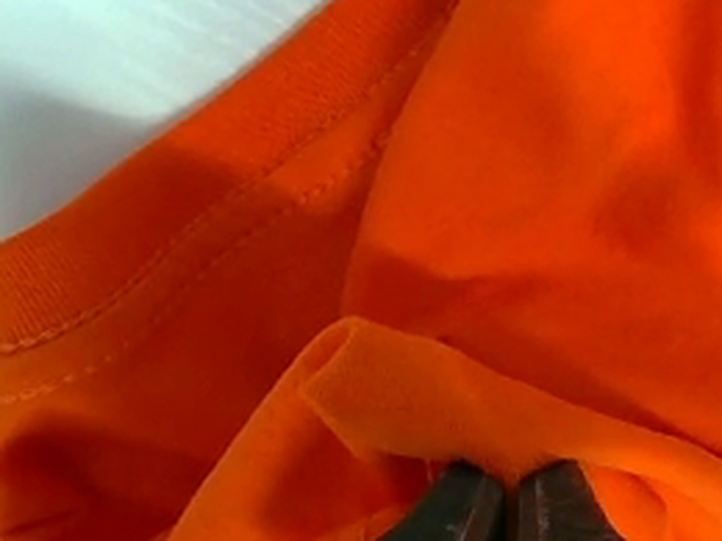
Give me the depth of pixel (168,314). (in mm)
233 millimeters.

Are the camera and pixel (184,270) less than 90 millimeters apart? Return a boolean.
False

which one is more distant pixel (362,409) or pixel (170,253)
Pixel (170,253).

